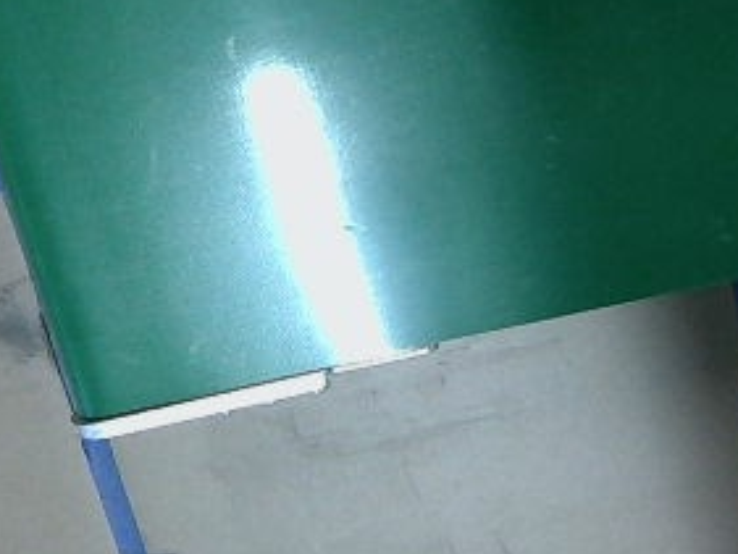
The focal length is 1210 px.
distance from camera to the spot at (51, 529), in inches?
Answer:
around 18.8 inches
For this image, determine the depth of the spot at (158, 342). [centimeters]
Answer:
around 37.2 centimeters
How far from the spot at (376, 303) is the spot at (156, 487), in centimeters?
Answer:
around 15.0 centimeters
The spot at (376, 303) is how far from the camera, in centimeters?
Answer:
around 36.0 centimeters
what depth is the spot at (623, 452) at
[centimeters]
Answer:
around 44.0 centimeters
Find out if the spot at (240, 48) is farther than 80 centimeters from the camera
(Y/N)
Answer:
N
